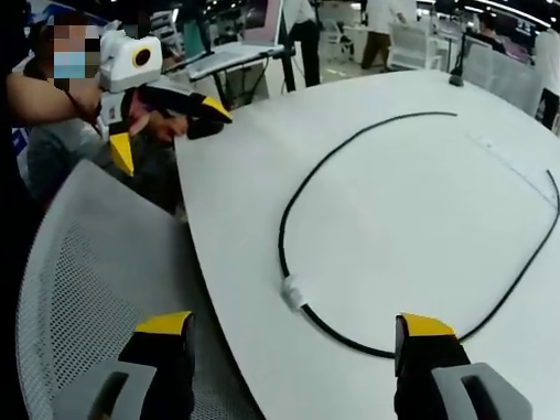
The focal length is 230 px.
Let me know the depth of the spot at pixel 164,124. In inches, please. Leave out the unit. 20.9
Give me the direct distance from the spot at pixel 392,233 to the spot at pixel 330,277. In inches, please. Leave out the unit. 3.8
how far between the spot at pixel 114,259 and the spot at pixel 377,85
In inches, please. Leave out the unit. 31.7
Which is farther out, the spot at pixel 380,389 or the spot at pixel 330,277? spot at pixel 330,277
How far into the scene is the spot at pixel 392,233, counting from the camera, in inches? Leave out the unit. 10.2
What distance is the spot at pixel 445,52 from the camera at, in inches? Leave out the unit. 87.0
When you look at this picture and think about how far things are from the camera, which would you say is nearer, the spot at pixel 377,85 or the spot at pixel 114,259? spot at pixel 114,259
